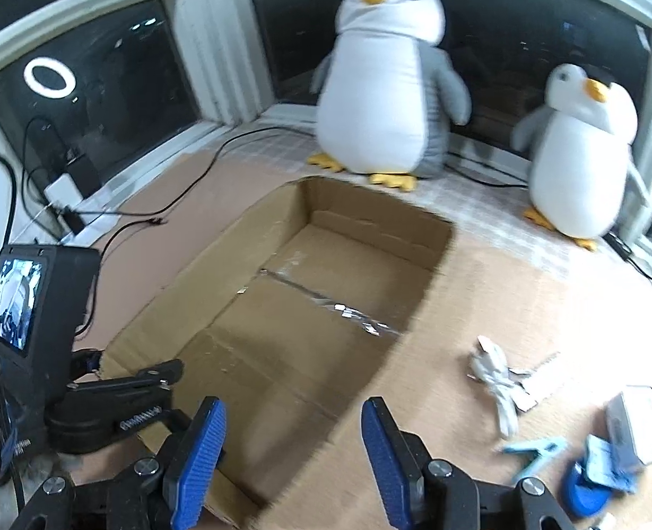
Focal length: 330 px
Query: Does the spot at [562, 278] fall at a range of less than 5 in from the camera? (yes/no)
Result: no
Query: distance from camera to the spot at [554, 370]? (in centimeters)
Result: 21.5 cm
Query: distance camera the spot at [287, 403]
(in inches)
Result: 8.8 in
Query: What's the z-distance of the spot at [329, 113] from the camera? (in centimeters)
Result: 40.2 cm
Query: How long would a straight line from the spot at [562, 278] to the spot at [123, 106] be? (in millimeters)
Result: 702 mm
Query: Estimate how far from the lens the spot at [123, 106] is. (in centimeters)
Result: 46.4 cm
